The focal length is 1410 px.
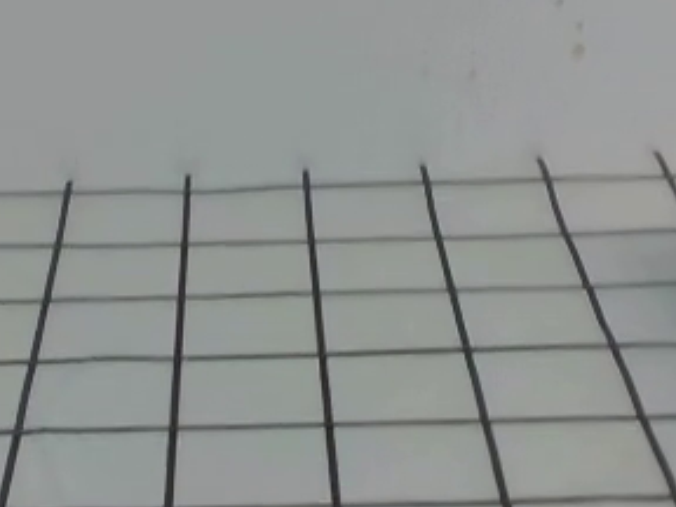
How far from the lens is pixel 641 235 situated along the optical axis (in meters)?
0.589

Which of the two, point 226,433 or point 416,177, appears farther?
point 416,177

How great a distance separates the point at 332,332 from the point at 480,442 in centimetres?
8.3

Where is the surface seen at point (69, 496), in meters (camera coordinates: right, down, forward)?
(-0.083, 0.075, 0.428)

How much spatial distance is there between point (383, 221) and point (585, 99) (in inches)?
4.03

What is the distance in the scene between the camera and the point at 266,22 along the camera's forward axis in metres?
0.588

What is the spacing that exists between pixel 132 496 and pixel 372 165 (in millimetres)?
240

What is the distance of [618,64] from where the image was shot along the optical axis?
61.1 cm

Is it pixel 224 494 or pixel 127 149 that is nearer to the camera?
pixel 224 494

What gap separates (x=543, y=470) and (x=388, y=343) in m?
0.089

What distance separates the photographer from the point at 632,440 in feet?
1.511

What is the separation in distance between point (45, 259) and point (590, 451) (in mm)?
233

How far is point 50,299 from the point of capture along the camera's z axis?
0.535m

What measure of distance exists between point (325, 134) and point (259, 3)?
65 mm

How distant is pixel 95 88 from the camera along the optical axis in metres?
0.595

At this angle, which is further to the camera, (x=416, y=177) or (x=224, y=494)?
(x=416, y=177)

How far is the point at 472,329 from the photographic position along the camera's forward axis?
52.0 cm

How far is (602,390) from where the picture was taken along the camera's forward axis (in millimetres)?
485

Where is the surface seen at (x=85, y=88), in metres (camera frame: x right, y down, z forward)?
(-0.105, -0.069, 0.594)

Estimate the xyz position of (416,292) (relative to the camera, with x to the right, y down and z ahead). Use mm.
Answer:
(30, 15, 544)

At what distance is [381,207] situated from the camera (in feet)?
1.998
